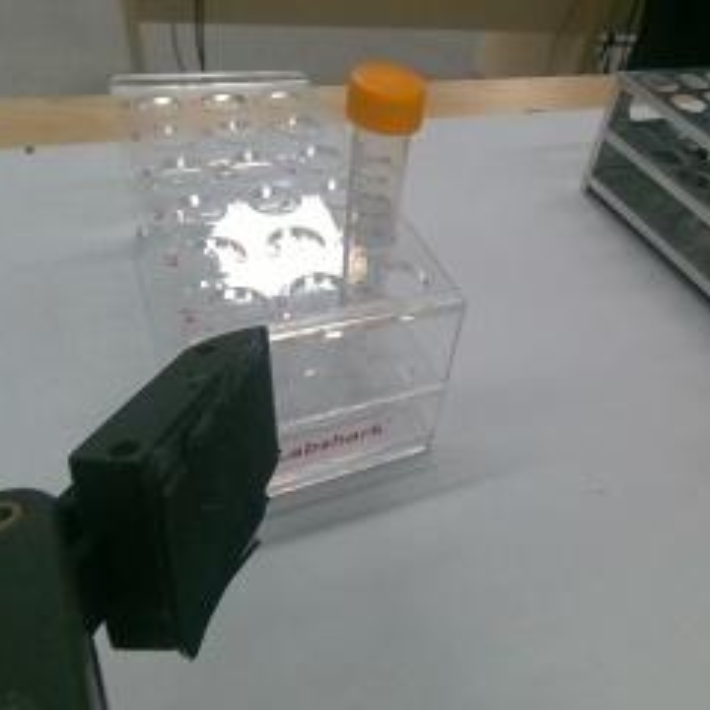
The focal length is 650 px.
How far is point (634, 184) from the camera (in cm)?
36.5
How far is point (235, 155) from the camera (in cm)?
22.9
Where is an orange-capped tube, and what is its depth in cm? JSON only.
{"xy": [386, 96], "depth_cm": 16.4}
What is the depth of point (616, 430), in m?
0.260
